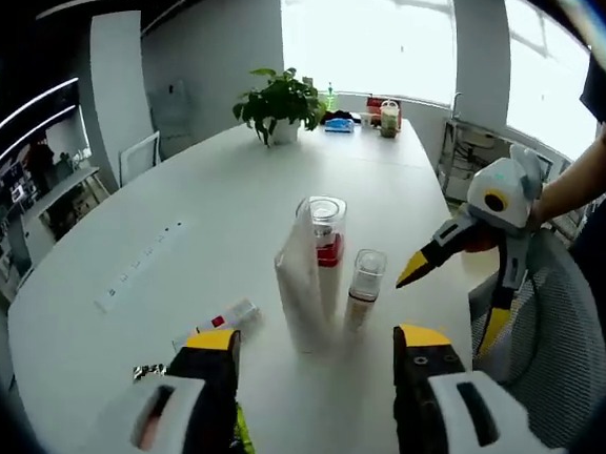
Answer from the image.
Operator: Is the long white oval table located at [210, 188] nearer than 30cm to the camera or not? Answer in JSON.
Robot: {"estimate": false}
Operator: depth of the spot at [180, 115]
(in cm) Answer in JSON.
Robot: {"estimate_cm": 250.1}
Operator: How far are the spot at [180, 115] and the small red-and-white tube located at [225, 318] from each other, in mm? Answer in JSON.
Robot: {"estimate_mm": 3269}
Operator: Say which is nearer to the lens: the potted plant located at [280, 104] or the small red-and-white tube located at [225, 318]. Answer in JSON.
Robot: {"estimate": "small red-and-white tube"}
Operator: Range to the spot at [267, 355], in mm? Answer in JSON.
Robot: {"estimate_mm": 233}
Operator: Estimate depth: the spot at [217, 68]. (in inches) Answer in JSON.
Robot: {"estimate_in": 81.1}
